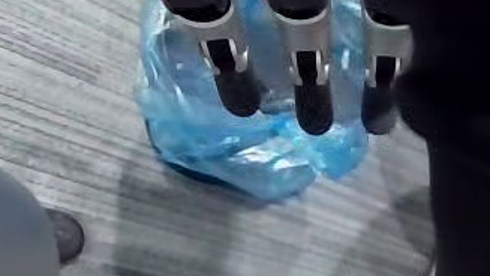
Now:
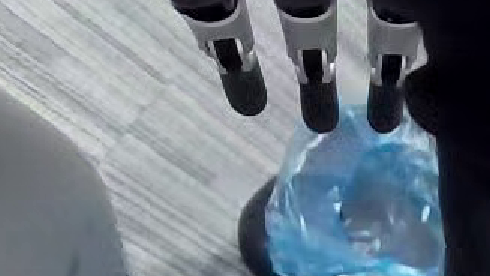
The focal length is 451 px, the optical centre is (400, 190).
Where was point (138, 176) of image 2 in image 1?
[4, 87]
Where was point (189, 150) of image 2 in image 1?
[58, 46]
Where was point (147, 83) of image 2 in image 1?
out of view
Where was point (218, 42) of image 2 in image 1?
on the gripper
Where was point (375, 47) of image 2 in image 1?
moved
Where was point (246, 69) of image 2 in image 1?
on the gripper
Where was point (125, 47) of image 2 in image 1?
out of view
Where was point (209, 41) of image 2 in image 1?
on the gripper
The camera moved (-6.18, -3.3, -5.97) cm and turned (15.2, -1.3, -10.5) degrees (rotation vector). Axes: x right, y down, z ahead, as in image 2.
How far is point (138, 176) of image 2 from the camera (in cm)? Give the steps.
In image 1: (4, 87)
Lens distortion: small
Without the rotation = (4, 87) rotated by (-15.2, 1.3, 10.5) degrees = (51, 144)
Shift in x = 51 - 138 = -87 px
Pixels from centre = 51 - 400 = -349 px
Depth = (focal length * move right - pixels from centre * move ahead) / shift = (451 * (-6.18) - (-349) * (-5.97)) / (-87) = (-2787.18 - 2083.53) / (-87) = -4870.71 / (-87) = 56.0 cm
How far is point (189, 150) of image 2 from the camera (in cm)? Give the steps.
In image 1: (58, 46)
Lens distortion: small
Without the rotation = (58, 46) rotated by (-15.2, 1.3, 10.5) degrees = (113, 117)
Shift in x = 113 - 189 = -76 px
Pixels from centre = 113 - 400 = -287 px
Depth = (focal length * move right - pixels from centre * move ahead) / shift = (451 * (-6.18) - (-287) * (-5.97)) / (-76) = (-2787.18 - 1713.39) / (-76) = -4500.57 / (-76) = 59.2 cm
